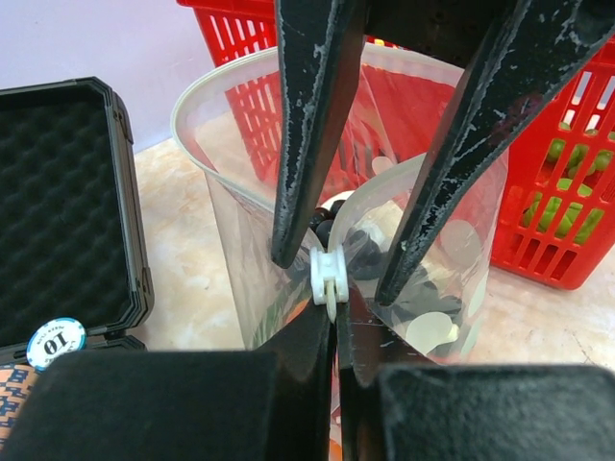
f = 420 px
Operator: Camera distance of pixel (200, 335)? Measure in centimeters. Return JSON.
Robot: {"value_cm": 38.1}
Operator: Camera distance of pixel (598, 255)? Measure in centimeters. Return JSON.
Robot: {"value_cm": 31.9}
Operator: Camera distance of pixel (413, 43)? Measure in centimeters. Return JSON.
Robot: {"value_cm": 12.7}
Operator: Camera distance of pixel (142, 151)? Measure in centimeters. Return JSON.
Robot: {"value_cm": 64.3}
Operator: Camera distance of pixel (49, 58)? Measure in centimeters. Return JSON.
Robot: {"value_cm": 54.6}
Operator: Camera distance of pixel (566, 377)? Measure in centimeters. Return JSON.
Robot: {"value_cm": 3.2}
